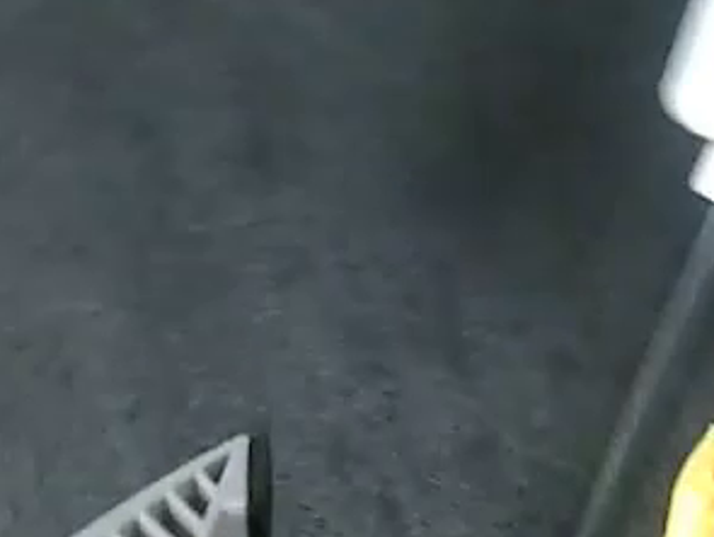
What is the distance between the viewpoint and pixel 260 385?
0.171 m

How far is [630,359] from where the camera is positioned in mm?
163

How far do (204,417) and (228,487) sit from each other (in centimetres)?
5.9

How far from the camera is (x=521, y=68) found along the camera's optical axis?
6.17 inches

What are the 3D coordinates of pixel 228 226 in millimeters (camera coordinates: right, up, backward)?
(-19, 6, -166)

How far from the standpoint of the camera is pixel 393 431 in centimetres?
17.0

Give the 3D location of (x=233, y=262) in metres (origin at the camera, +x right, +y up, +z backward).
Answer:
(-0.019, 0.001, -0.168)

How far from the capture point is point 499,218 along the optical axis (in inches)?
6.36

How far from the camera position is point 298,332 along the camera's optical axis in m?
0.169

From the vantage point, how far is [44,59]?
0.539 ft

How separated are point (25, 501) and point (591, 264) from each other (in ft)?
0.326

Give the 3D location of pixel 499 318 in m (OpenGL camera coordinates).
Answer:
(0.021, -0.007, -0.164)

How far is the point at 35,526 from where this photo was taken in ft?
0.593

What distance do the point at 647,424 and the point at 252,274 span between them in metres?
0.063

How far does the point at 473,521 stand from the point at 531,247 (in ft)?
0.145

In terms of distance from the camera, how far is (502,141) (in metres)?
0.159

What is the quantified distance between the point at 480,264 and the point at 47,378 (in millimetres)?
72
